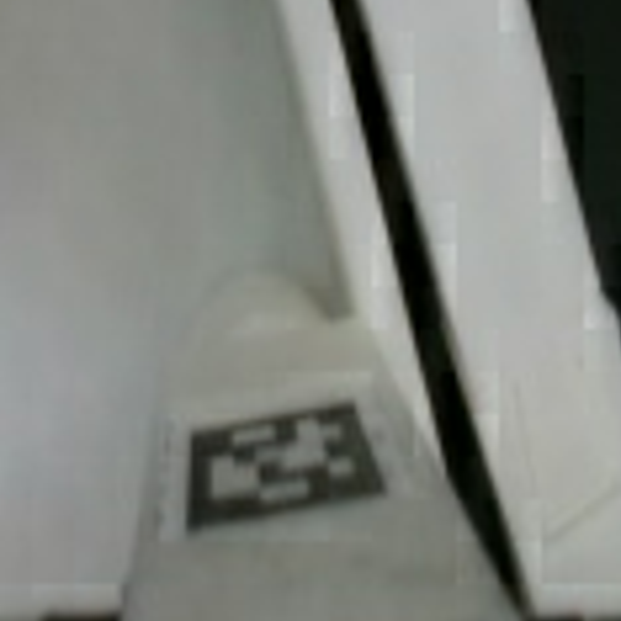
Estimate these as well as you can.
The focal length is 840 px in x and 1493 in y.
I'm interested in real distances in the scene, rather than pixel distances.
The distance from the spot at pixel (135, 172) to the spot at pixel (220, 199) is 1.5 centimeters.
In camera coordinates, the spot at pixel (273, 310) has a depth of 14.6 centimeters.
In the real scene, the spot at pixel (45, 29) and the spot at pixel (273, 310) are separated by 4.9 centimeters, point to point.
